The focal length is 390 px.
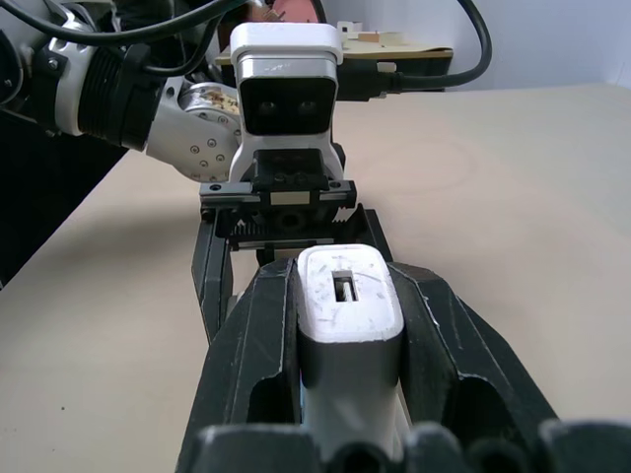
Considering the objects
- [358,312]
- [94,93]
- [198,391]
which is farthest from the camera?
[94,93]

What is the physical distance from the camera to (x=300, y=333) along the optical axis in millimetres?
77

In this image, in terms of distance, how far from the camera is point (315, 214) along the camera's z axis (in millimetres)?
193

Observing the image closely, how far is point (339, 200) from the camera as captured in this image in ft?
0.613

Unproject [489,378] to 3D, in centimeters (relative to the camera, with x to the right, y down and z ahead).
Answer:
(2.7, 2.2, 5.9)

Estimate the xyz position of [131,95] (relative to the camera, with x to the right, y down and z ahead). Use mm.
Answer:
(-104, -82, 225)

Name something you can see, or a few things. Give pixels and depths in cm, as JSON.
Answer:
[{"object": "white charger", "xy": [347, 297], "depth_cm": 8.5}]

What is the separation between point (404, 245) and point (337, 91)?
5.07 inches

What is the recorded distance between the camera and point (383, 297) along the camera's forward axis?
8.2cm

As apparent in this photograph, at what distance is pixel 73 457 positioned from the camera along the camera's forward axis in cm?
14.0

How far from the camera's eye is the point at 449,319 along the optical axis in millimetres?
68

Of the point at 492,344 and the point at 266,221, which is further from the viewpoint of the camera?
the point at 266,221

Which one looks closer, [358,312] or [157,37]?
[358,312]

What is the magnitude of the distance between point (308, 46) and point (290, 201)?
66mm

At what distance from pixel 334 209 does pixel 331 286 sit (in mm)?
110

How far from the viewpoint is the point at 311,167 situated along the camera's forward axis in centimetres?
19.0

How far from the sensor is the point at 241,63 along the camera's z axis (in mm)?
156

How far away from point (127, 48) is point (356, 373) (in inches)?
8.92
